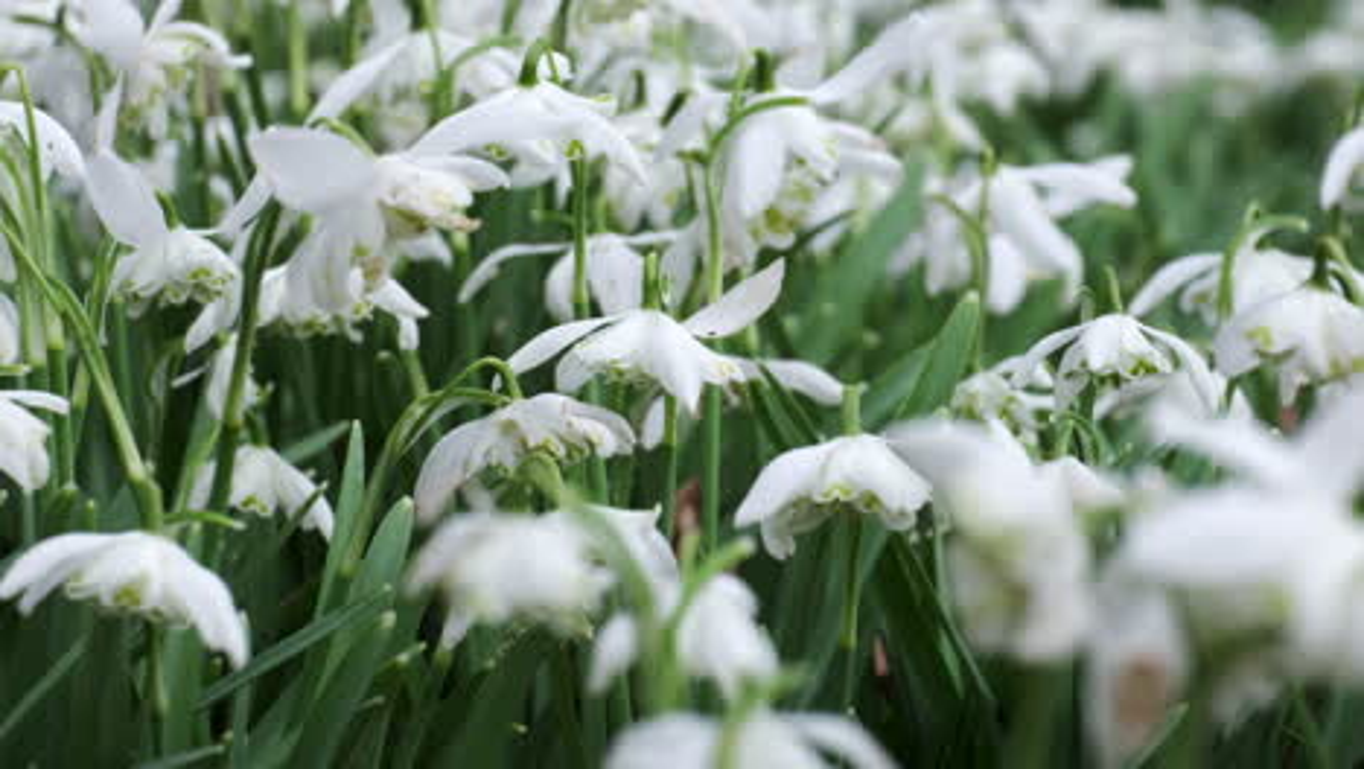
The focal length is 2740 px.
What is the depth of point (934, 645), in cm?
42.2
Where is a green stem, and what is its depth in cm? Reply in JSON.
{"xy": [243, 356], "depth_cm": 39.8}
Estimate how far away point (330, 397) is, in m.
0.521
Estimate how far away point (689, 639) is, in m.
0.320
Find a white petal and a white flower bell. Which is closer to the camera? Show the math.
White petal: pixel (313, 167), depth ~ 36.8 cm
White flower bell: pixel (657, 342), depth ~ 41.2 cm
Depths: 36.8 < 41.2
Closer: white petal
